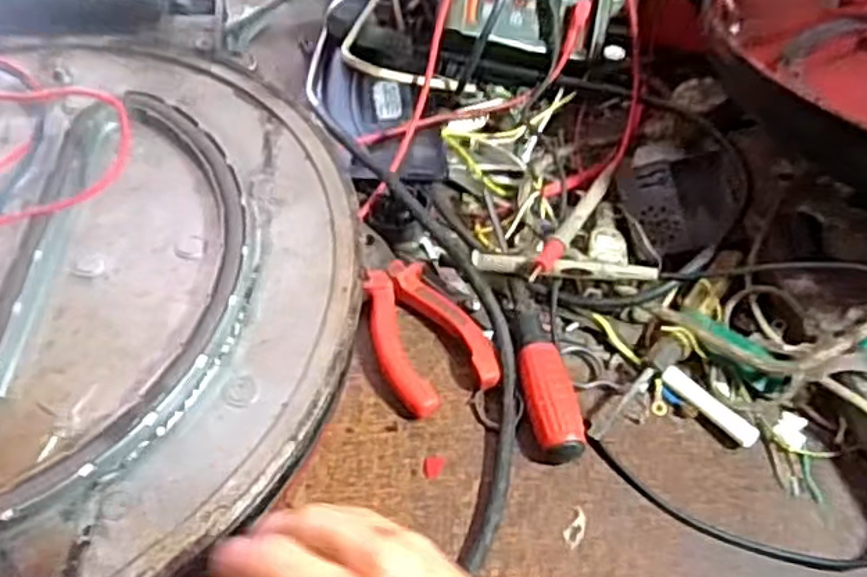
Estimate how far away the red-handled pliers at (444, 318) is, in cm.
42.7
